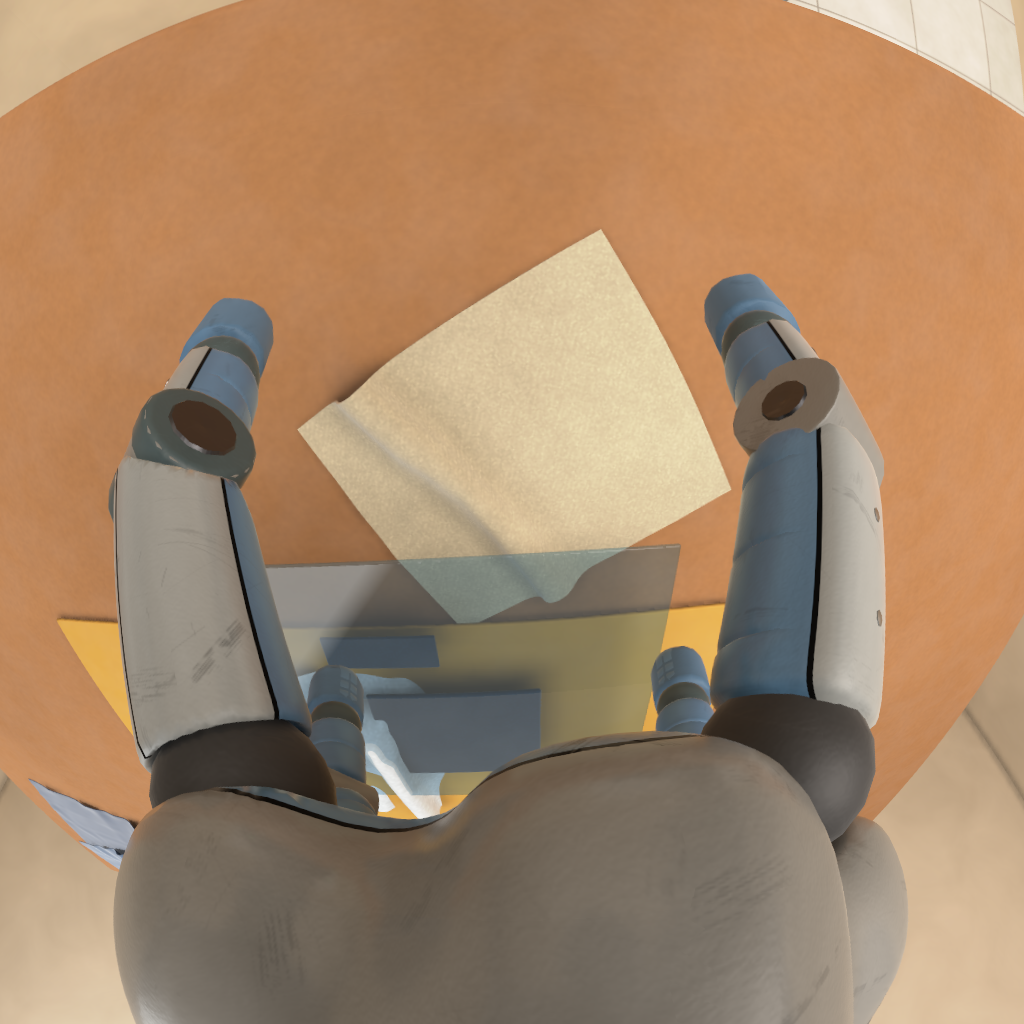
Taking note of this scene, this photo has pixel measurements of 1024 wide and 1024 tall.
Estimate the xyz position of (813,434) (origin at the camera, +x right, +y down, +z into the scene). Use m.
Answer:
(0.043, -0.011, 0.066)

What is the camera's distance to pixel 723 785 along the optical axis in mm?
29

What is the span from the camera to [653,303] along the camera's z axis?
0.255 m

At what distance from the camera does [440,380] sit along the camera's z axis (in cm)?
27.1

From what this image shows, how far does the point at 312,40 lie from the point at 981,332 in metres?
0.470

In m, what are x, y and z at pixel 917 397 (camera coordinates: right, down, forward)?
(0.288, -0.081, 0.285)

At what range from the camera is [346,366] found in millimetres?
264

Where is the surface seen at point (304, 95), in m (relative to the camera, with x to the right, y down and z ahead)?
(-0.104, -0.209, 0.188)

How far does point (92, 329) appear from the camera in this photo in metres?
0.234

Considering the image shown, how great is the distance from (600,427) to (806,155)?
205mm

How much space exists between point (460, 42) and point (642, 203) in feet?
0.414

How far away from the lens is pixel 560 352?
267 mm

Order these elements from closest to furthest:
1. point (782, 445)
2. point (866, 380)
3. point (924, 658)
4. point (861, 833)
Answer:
1. point (861, 833)
2. point (782, 445)
3. point (866, 380)
4. point (924, 658)

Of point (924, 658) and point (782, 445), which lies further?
point (924, 658)

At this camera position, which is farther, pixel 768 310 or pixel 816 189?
pixel 816 189

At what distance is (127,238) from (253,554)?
0.939ft

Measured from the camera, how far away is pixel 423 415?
0.276 metres

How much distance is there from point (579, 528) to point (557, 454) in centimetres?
5.3

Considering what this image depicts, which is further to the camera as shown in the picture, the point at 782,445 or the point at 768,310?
the point at 768,310

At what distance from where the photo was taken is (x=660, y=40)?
181mm

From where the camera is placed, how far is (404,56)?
183mm

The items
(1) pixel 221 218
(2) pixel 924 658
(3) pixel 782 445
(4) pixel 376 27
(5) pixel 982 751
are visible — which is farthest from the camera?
(5) pixel 982 751

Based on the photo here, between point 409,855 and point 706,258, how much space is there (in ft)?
0.942
